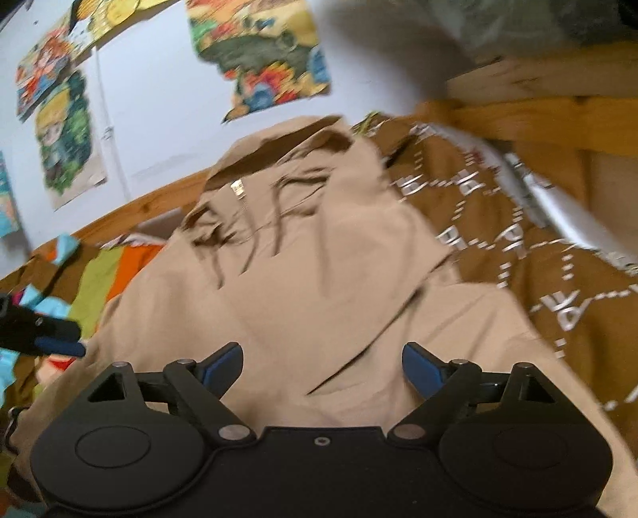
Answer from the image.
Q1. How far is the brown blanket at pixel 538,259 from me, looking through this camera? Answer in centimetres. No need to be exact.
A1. 19 centimetres

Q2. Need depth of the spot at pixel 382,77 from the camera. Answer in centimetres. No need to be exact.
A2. 51 centimetres

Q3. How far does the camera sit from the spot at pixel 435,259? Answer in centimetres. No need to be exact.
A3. 23 centimetres

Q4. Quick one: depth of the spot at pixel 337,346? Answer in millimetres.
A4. 237 millimetres

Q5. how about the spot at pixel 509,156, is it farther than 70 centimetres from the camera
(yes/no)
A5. No

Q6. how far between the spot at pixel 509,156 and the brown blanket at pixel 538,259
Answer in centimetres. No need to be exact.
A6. 20 centimetres

